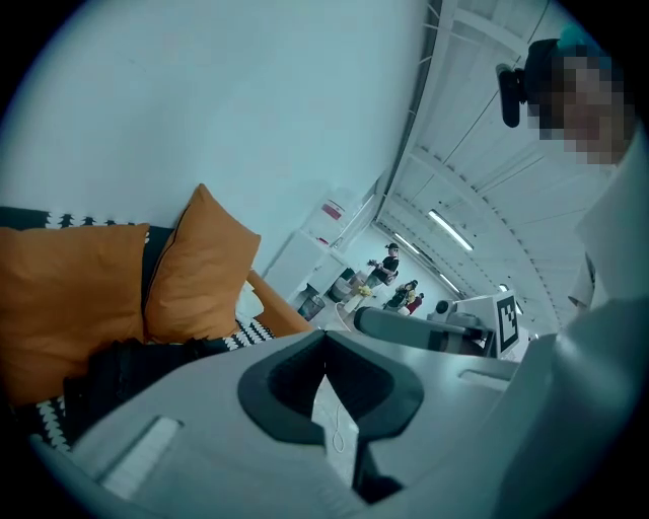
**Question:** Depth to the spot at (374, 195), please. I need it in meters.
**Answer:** 3.74 metres

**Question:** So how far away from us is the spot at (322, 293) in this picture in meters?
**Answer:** 2.28 metres

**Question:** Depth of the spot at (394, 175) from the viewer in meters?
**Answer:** 2.65 metres

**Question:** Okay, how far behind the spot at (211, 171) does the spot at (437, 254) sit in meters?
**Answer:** 4.37 metres

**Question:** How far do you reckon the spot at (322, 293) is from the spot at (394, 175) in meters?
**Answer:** 2.63 metres

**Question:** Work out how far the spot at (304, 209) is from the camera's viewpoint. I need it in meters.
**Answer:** 1.12 metres

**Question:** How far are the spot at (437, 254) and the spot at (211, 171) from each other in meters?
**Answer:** 6.32 metres

